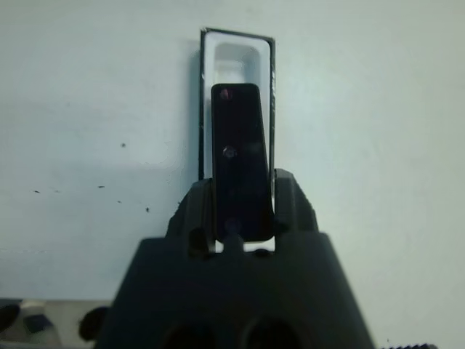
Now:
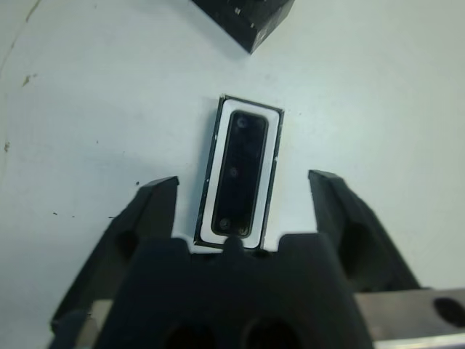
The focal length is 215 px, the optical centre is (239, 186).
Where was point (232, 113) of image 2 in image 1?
[216, 48]
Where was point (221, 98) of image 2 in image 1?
[202, 32]
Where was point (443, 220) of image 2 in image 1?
[446, 145]
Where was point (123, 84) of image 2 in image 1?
[87, 35]
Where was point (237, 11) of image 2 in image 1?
out of view
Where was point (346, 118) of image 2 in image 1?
[339, 47]
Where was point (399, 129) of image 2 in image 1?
[395, 54]
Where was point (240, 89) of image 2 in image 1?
[221, 25]
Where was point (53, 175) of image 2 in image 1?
[28, 150]
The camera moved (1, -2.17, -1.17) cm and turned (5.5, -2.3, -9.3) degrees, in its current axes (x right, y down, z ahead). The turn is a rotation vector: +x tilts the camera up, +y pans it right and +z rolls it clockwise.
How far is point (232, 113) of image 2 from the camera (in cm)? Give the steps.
In image 1: (216, 48)
Lens distortion: small
Corrected for the turn = (216, 48) rotated by (-5.5, 2.3, 9.3) degrees = (245, 75)
Shift in y = 75 - 113 = -38 px
Pixels from centre = 75 - 186 = -111 px
Depth = (focal length * move down - pixels from centre * move ahead) / shift = (215 * (-2.17) - (-111) * (-1.17)) / (-38) = (-466.55 - 129.87) / (-38) = -596.42 / (-38) = 15.7 cm
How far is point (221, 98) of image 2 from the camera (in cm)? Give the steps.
In image 1: (202, 32)
Lens distortion: small
Corrected for the turn = (202, 32) rotated by (-5.5, 2.3, 9.3) degrees = (235, 59)
Shift in y = 59 - 98 = -39 px
Pixels from centre = 59 - 186 = -127 px
Depth = (focal length * move down - pixels from centre * move ahead) / shift = (215 * (-2.17) - (-127) * (-1.17)) / (-39) = (-466.55 - 148.59) / (-39) = -615.14 / (-39) = 15.8 cm
